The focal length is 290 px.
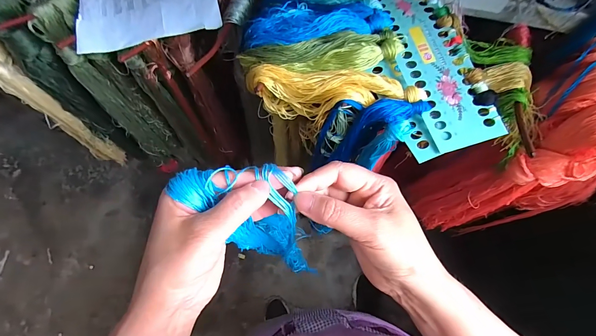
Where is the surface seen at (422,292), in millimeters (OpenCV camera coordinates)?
(95, 95, 221)

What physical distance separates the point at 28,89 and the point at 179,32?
16.35 inches

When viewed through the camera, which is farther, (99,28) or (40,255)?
(40,255)

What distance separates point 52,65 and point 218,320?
1.016m

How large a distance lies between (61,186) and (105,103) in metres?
0.970

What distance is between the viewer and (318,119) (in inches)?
14.31

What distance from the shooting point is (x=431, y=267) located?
0.229 metres

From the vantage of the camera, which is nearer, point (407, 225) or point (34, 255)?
point (407, 225)

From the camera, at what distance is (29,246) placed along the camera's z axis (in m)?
1.219

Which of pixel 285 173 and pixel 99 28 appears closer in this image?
pixel 285 173

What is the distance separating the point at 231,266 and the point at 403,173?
2.702 ft

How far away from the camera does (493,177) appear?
0.472 m

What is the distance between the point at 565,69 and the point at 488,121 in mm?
198

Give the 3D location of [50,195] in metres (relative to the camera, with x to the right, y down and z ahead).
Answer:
(-1.120, 0.123, 1.306)

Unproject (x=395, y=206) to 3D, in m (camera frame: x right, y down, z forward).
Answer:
(0.078, 0.031, 0.231)

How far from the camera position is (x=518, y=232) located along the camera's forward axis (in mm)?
722

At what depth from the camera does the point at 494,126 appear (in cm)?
31.1

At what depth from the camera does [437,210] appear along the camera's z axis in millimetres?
639

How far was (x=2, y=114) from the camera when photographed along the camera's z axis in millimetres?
1327

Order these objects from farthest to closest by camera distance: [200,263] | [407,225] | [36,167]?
[36,167] → [407,225] → [200,263]

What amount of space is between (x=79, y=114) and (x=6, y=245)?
98.9 cm

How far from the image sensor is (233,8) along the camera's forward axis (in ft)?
1.436

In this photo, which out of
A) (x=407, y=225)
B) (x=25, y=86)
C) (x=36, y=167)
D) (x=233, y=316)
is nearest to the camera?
(x=407, y=225)
